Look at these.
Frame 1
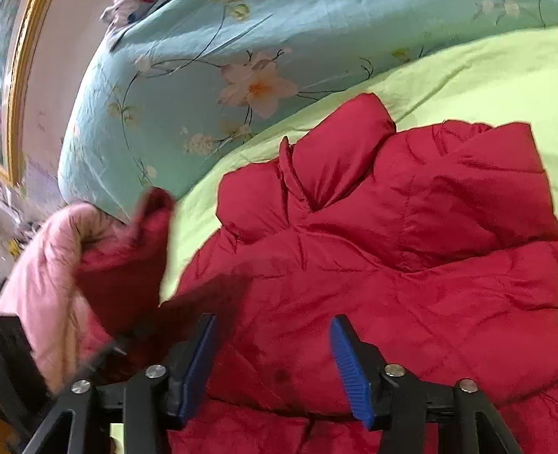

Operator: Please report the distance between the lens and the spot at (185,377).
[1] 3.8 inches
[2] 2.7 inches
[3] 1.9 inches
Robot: [2] 2.7 inches
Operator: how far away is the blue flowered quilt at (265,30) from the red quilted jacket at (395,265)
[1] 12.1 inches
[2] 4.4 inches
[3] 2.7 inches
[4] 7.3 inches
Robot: [1] 12.1 inches
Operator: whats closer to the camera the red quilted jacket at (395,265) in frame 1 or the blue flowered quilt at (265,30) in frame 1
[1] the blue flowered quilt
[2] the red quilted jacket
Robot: [2] the red quilted jacket
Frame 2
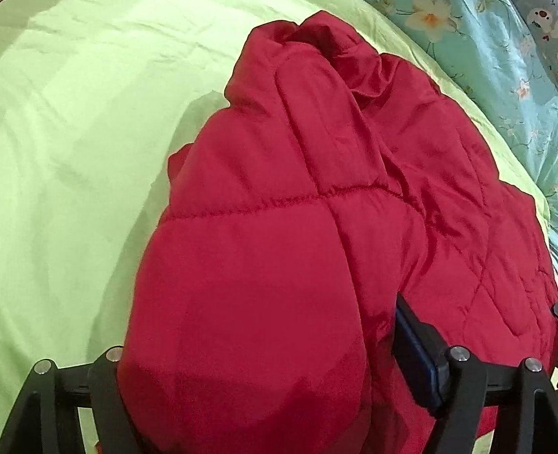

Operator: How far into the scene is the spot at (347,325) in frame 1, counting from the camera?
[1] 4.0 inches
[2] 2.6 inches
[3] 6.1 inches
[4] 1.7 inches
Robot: [1] 4.0 inches
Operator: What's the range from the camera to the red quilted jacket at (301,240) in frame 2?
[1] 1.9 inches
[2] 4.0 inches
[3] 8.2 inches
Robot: [2] 4.0 inches
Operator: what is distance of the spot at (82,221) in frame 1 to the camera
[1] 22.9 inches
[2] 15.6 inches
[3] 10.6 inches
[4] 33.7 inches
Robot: [1] 22.9 inches
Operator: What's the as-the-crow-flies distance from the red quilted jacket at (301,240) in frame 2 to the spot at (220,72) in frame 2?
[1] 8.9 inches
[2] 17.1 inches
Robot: [1] 8.9 inches
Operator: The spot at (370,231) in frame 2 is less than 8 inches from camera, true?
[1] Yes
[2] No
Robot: [1] Yes
